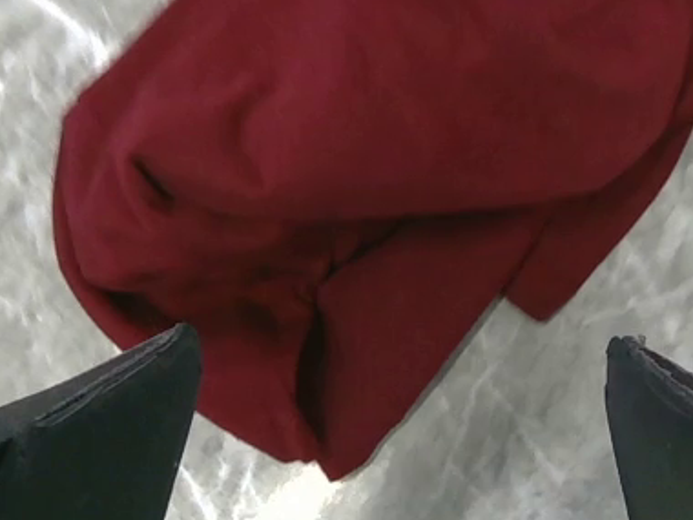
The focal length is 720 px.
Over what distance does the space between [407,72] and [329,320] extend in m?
0.105

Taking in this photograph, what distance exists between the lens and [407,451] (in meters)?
0.282

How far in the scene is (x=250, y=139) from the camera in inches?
9.79

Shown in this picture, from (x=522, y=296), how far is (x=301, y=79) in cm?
12.3

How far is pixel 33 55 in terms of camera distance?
0.364 metres

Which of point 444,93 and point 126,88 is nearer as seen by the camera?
point 444,93

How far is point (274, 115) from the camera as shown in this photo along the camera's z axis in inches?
9.86

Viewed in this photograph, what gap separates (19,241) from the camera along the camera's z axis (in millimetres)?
336

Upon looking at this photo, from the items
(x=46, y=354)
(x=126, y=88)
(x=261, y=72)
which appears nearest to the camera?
(x=261, y=72)

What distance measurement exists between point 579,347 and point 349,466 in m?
0.103

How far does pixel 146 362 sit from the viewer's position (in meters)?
0.128

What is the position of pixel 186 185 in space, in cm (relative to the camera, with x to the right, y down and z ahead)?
(-5.2, -2.5, 24.2)

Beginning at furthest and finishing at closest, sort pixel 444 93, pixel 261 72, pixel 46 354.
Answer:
pixel 46 354 → pixel 261 72 → pixel 444 93

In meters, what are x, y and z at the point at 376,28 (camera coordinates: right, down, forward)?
(0.011, -0.079, 0.245)

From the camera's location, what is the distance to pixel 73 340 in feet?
1.042

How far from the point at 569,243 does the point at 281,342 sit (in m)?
0.124

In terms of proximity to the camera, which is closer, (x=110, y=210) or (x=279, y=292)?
(x=110, y=210)

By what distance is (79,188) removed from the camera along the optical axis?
278mm

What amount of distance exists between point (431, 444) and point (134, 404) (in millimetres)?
180

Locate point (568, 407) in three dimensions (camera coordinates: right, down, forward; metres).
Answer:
(0.088, 0.059, 0.276)

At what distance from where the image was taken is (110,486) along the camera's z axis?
11.3 cm

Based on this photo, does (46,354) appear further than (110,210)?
Yes

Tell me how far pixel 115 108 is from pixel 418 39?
12.4cm
